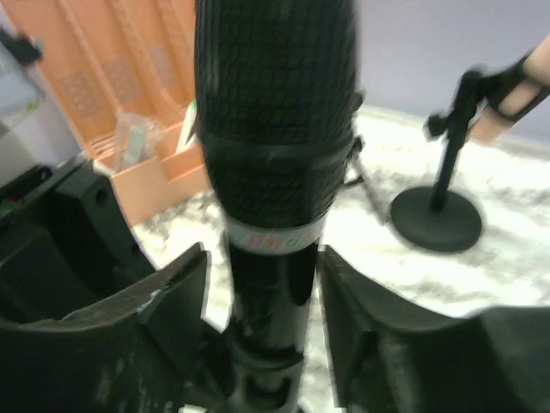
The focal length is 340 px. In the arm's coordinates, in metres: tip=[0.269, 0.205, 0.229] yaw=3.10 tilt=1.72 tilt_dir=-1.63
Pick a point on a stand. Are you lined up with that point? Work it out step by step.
Stand: pixel (434, 218)
Where the gripper would land, going straight down: below the picture
Error right in the picture: about 0.177 m
Error up in the picture: about 0.203 m
Picture right, in the arm's axes = (cos(yaw), sin(yaw)) = (cos(3.10), sin(3.10)) = (-0.999, 0.042)
Picture up, in the arm's axes = (-sin(yaw), cos(yaw)) = (-0.042, -0.999)
Move = error right * picture right + error up * picture up = 0.177 * (-0.999, 0.042) + 0.203 * (-0.042, -0.999) = (-0.185, -0.195) m
Goal = tip + move = (0.269, 0.205) + (-0.185, -0.195) = (0.084, 0.010) m
Length of the move = sqrt((-0.185)^2 + (-0.195)^2) = 0.269 m
Lined up (within 0.02 m)? 0.269 >= 0.02, so no
